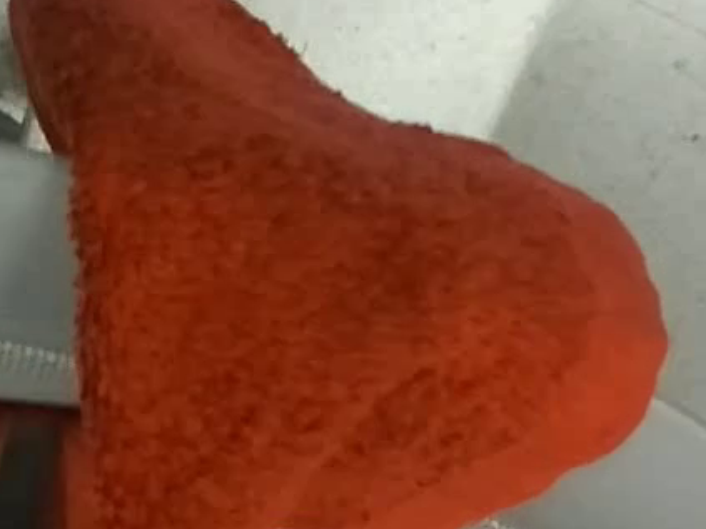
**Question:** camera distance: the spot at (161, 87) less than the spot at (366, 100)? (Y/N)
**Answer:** Y

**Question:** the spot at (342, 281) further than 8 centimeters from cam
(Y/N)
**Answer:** Y

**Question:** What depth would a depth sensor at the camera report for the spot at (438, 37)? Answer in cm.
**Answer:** 109.8 centimeters

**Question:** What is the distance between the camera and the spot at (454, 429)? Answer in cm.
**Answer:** 18.3 centimeters

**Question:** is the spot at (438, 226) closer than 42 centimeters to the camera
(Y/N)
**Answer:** Y

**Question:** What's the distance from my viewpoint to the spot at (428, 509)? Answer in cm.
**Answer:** 18.9 centimeters

